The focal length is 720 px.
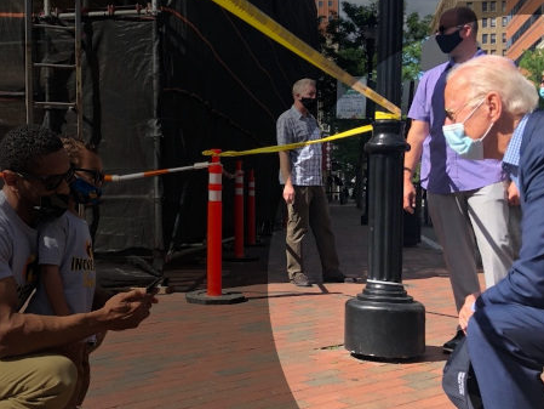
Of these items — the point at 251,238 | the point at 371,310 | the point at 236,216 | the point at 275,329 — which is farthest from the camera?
the point at 251,238

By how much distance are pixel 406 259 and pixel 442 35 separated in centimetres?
694

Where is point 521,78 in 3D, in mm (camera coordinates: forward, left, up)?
(2249, -780, 393)

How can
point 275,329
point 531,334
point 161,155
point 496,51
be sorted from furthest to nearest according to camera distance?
point 161,155, point 275,329, point 496,51, point 531,334

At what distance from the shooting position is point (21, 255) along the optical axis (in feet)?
8.62

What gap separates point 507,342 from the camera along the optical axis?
2032 mm

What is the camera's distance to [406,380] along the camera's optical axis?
3855mm

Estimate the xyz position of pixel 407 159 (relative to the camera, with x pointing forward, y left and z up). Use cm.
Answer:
(464, -88, 29)

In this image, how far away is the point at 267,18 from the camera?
274 centimetres

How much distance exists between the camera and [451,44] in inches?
144

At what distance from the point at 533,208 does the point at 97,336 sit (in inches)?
71.8

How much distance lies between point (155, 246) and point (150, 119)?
122cm

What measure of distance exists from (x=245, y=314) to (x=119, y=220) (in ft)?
6.03

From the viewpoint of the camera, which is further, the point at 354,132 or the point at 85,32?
the point at 85,32

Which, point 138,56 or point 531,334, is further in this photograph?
point 138,56

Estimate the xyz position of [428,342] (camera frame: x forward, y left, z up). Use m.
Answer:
(4.77, -1.05, -0.93)

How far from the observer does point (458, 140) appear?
2.34 m

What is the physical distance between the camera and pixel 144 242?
691 cm

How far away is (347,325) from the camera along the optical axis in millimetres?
4334

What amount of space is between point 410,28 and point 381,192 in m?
0.98

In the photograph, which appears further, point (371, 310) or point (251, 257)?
point (251, 257)

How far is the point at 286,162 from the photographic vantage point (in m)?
6.98

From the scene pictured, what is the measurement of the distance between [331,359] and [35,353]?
85.8 inches
